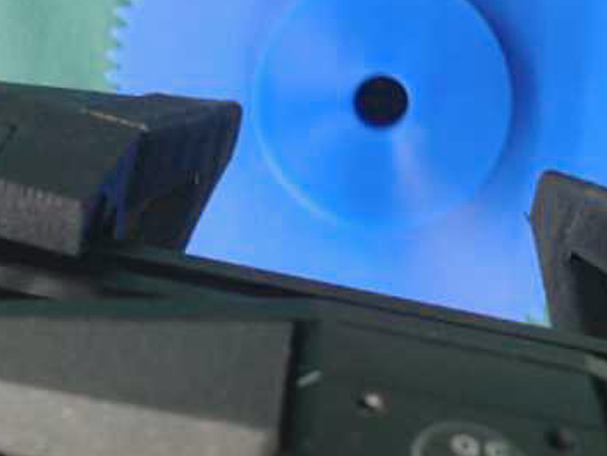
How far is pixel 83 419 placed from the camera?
9.1 cm

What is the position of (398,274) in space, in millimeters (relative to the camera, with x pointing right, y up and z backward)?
(20, -10, -239)

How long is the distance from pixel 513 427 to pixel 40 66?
165mm

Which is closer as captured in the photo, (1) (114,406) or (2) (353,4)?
(1) (114,406)

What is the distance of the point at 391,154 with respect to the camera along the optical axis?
0.747 feet

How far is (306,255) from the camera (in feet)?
0.79

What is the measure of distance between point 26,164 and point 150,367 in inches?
1.41

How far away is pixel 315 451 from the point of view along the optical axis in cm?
8.5

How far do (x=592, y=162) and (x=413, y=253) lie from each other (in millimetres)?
42

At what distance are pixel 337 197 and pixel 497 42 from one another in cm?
4.5

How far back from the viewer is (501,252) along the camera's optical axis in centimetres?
23.5

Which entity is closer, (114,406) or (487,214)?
(114,406)

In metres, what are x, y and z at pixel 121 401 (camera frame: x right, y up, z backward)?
(-0.014, -0.014, -0.090)

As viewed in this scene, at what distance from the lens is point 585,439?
0.09m

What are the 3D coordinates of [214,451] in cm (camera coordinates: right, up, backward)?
(-0.7, -1.8, -8.9)

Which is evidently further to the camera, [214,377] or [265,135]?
[265,135]

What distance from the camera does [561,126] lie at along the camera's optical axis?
0.23 metres

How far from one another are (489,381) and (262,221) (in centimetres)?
14.5

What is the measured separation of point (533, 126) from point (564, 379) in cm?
13.4

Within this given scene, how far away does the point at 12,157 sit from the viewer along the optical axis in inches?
4.74

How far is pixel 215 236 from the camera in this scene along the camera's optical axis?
242mm
